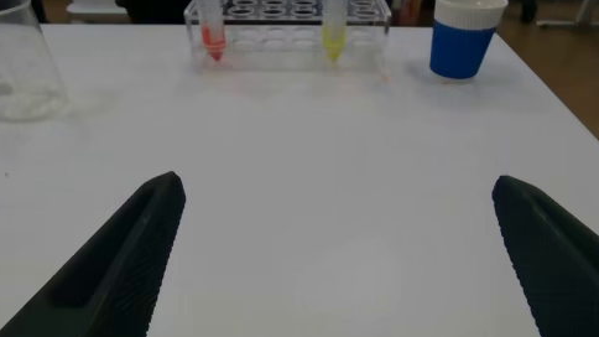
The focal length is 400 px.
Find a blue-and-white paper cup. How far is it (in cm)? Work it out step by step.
Position in the image: (469, 8)
Edges: (433, 32), (491, 36)
Span in the image = √((491 - 433)² + (36 - 32)²) = 58 px
Real span ≈ 6.4 cm
Distance = focal length · real span / span in the image = 400 · 6.4 / 58 = 44.1 cm
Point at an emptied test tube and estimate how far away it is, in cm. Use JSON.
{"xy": [206, 10], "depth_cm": 45.9}
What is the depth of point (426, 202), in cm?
33.5
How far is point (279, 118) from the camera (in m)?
0.431
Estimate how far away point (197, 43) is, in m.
0.499
